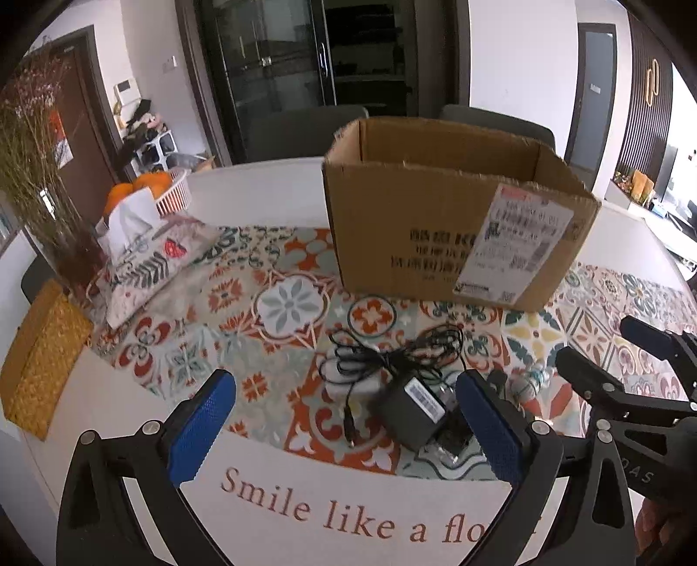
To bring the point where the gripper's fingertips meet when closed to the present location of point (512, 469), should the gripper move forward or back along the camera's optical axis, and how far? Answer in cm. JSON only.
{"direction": "back", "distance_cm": 7.6}

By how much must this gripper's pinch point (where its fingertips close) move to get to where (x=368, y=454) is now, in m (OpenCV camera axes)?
(0.019, 0.094, 0.060)

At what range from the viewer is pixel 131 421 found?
0.689 feet

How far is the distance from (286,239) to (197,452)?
344mm

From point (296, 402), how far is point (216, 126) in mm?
1867

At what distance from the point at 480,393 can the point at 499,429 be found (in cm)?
2.0

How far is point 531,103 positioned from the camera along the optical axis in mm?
838

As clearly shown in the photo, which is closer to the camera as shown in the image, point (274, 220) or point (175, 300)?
point (175, 300)

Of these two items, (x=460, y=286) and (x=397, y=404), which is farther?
(x=460, y=286)

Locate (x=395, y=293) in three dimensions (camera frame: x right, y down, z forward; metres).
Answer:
(0.053, -0.003, 0.282)

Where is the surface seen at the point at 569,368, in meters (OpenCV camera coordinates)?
(0.128, 0.042, 0.110)

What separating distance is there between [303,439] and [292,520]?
0.247 feet

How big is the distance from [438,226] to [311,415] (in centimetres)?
19.2

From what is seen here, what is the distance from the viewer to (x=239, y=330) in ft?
0.927

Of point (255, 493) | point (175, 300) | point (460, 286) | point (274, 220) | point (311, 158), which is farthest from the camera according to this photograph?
point (311, 158)

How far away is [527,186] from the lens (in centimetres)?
15.1

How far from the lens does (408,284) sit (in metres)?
0.267

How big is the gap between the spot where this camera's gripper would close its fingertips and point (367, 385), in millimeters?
80

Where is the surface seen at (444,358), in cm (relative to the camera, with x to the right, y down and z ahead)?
(9.4, 6.0, 23.7)

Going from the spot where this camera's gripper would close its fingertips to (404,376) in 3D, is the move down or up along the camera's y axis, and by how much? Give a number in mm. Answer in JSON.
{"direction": "down", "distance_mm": 24}

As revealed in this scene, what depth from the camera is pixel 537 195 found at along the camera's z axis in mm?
152

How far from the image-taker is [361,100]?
256.9cm

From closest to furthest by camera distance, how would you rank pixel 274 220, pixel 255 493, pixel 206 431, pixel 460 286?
pixel 206 431 < pixel 255 493 < pixel 460 286 < pixel 274 220

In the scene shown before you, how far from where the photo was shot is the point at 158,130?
1.254 meters

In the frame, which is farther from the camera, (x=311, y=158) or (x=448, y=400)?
(x=311, y=158)

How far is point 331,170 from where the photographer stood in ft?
0.611

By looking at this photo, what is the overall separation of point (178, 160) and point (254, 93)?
69.3 centimetres
